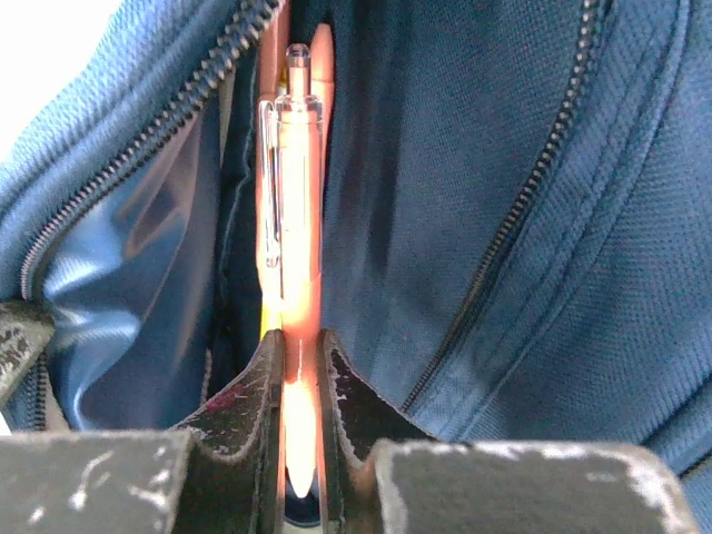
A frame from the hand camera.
The camera depth at the spot at (x=616, y=406) is 106 millimetres.
Straight-line distance, the orange pen at (x=297, y=200) to the spot at (x=339, y=355): 39 millimetres.
The spot at (x=339, y=355) is at a depth of 117 millimetres.
Of the pair the spot at (x=398, y=293) and the spot at (x=648, y=406), the one farther out is the spot at (x=398, y=293).
The range offset of the spot at (x=547, y=342) beyond the spot at (x=33, y=240) is 21 millimetres.
